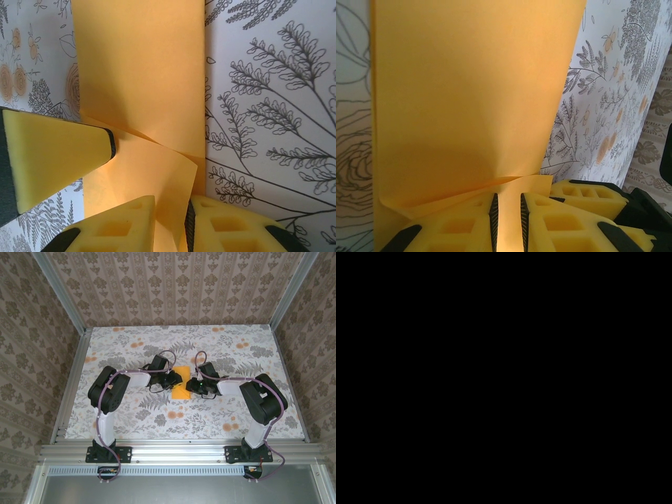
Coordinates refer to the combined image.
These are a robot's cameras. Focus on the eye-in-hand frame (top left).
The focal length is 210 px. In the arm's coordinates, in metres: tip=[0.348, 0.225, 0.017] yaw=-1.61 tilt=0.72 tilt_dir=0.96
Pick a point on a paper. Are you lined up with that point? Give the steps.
Paper: at (141, 68)
Spot straight below the gripper: (172, 203)
Error right in the image: about -0.017 m
Error up in the image: about 0.063 m
Image right, in the arm's axes = (cos(yaw), sin(yaw)) = (cos(-1.61), sin(-1.61)) = (-0.039, -0.999)
Image up, in the arm's axes = (-sin(yaw), cos(yaw)) = (0.999, -0.039)
Move = error right * image right + error up * image up = -0.017 * (-0.039, -0.999) + 0.063 * (0.999, -0.039) = (0.064, 0.015) m
Goal = tip + move = (0.348, 0.225) + (0.064, 0.015) = (0.412, 0.240) m
Length of the move = sqrt(0.064^2 + 0.015^2) = 0.066 m
Lined up (within 0.02 m)? 0.066 >= 0.02, so no
